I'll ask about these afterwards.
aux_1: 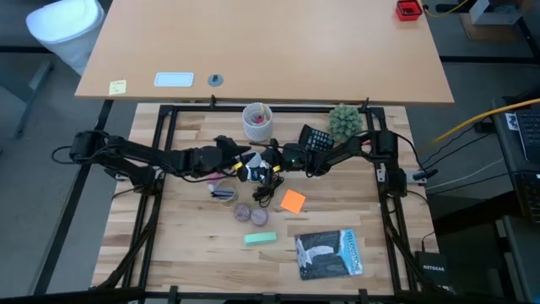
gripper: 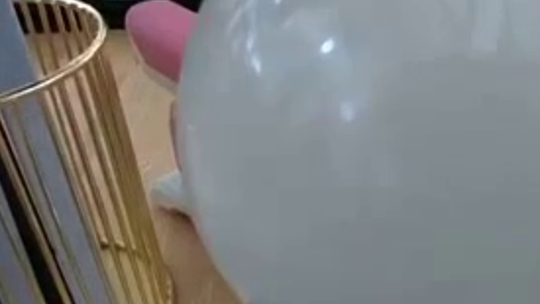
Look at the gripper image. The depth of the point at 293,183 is 53 mm.
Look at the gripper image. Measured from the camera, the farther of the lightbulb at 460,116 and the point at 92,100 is the point at 92,100.
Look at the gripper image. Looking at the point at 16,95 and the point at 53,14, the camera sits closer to the point at 16,95.
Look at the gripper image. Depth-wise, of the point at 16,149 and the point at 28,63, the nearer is the point at 16,149.
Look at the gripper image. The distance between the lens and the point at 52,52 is 200 mm.
